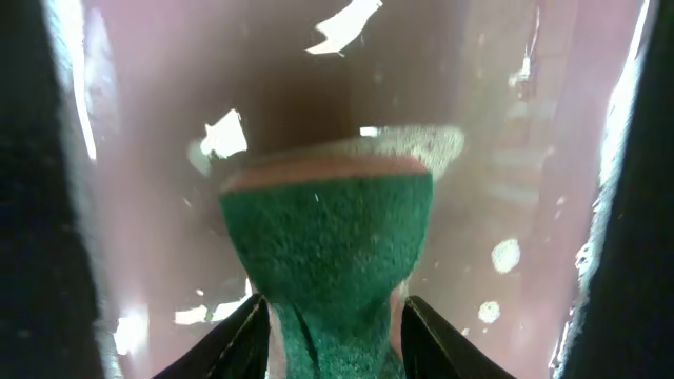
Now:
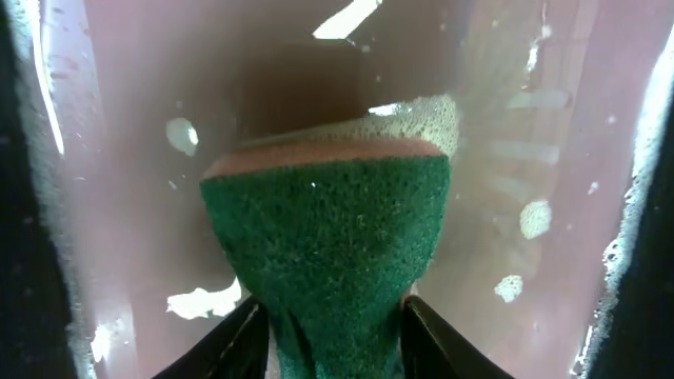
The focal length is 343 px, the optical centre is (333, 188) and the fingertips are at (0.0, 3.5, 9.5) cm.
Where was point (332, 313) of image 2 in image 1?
[332, 308]
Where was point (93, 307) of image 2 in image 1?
[116, 303]
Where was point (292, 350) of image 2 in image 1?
[297, 341]
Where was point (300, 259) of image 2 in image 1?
[305, 261]
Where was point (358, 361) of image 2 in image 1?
[355, 350]
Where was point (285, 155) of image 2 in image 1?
[292, 171]
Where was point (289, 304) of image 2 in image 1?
[294, 300]
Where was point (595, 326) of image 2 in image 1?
[570, 323]
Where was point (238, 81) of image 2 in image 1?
[248, 101]
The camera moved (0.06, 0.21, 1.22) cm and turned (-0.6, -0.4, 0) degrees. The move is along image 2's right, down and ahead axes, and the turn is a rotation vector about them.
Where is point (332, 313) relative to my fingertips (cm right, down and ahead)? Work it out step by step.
Same point in image 1: (332, 308)
Lens distortion: small
Without the rotation = (332, 308) rotated by (0.6, 0.4, 0) degrees = (334, 304)
Disparity in y = 304 - 313 = -9 px, too small to triangulate
Estimated depth ~ 7.9 cm
Right of the camera = (x - centre x) * depth / focal length = (332 - 333) * 7.9 / 343 = 0.0 cm
Down from the camera = (y - centre y) * depth / focal length = (313 - 188) * 7.9 / 343 = 2.9 cm
Offset = (right, down, depth) - fingertips = (0.0, 2.9, 7.9) - (0.0, 3.5, 9.5) = (0.0, -0.6, -1.6) cm
If I closed now, would that point be between the fingertips? maybe
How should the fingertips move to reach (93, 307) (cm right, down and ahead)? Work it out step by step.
Same point in image 1: (116, 303)
Lens distortion: small
Without the rotation = (116, 303) rotated by (0.6, 0.4, 0) degrees = (120, 299)
Disparity in x = 120 - 93 = 27 px
Pixels from centre = 120 - 333 = -213 px
Depth = (focal length * move right - pixels from centre * move ahead) / disparity = (343 * 0.06 - (-213) * 1.22) / 27 = (20.58 - (-259.86)) / 27 = 280.44 / 27 = 10.4 cm
Right of the camera ~ -7.4 cm
Down from the camera ~ 3.7 cm
Offset = (right, down, depth) - fingertips = (-7.4, 3.7, 10.4) - (0.0, 3.5, 9.5) = (-7.4, 0.2, 0.9) cm
If I closed now, would that point be between the fingertips? no
